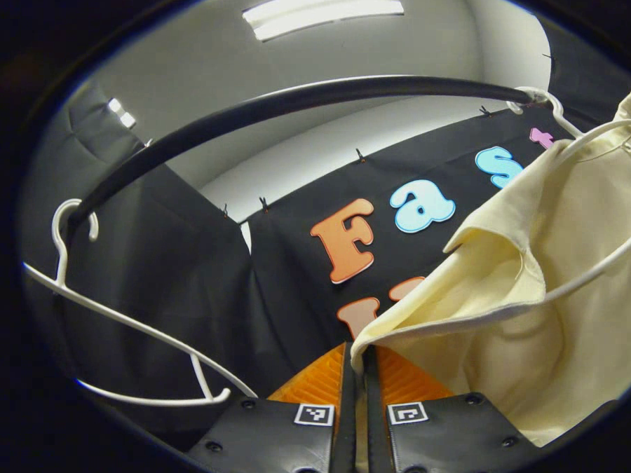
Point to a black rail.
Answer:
(301,101)

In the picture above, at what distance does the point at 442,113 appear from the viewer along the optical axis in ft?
4.49

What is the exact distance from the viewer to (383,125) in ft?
4.96

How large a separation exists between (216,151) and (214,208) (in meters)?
1.12

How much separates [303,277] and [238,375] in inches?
20.26

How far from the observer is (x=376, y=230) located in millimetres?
788

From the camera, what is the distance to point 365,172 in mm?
920

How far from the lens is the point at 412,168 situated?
0.80 m

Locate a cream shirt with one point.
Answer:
[561, 300]

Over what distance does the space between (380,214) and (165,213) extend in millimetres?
769

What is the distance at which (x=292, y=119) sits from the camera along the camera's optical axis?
167.9 cm

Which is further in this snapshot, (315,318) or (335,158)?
(335,158)

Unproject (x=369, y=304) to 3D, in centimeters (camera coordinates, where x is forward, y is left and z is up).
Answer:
(69.8, -17.4, -25.8)

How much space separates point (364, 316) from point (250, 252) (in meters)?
0.67

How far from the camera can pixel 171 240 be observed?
2.063ft

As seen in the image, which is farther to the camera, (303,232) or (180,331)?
(303,232)

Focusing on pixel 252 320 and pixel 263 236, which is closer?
pixel 252 320

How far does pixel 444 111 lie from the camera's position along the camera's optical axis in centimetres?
137.6

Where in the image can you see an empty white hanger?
(123,319)

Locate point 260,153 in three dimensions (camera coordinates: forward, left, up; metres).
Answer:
(1.901, 0.533, 0.851)
